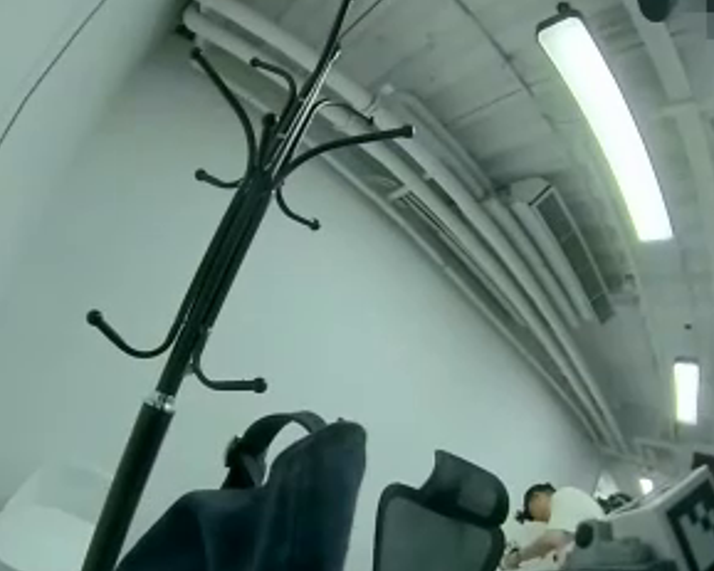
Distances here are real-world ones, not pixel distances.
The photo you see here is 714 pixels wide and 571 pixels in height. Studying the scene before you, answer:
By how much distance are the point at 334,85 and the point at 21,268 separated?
5.345 feet

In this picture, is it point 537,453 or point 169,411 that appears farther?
point 537,453

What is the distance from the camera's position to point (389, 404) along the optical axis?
92.00 inches

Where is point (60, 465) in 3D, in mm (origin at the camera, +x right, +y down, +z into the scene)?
(-1064, 594, 956)

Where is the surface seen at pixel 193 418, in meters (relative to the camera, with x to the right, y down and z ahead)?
(-0.767, 0.611, 1.574)

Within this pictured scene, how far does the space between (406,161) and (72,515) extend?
7.663 feet

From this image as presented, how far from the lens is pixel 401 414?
7.852 feet

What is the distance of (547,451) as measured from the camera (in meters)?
3.69

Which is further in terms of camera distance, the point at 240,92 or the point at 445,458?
the point at 240,92

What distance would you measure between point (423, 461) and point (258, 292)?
166.3 cm

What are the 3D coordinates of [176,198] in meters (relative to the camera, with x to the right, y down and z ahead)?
(-0.827, -0.454, 1.709)

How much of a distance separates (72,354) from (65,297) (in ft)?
0.83

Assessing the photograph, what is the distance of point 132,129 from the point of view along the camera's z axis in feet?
5.35

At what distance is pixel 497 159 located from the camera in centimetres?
235.4

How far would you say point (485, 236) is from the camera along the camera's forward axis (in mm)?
2409

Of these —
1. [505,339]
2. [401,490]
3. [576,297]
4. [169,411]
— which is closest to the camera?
[169,411]

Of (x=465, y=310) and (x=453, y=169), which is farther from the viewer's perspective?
(x=465, y=310)

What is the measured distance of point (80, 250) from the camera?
4.583 feet

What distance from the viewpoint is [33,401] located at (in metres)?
1.14

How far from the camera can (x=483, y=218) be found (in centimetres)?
234.1

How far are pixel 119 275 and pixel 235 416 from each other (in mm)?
886

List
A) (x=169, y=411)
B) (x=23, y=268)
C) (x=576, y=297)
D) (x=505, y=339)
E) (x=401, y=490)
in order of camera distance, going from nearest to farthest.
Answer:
1. (x=169, y=411)
2. (x=401, y=490)
3. (x=23, y=268)
4. (x=576, y=297)
5. (x=505, y=339)

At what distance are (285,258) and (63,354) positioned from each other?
1.20 metres
